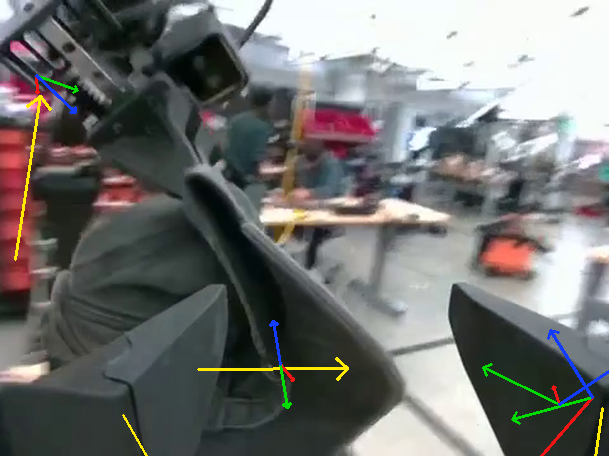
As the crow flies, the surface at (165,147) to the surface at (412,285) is 382.9 cm.
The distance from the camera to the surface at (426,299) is 358.9 cm.
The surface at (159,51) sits 27.0 cm from the camera.
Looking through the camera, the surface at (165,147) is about 23.1 cm away.
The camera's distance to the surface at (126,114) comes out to 22.9 cm.
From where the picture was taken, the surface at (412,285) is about 385.3 cm away.
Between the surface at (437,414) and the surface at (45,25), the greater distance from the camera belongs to the surface at (437,414).
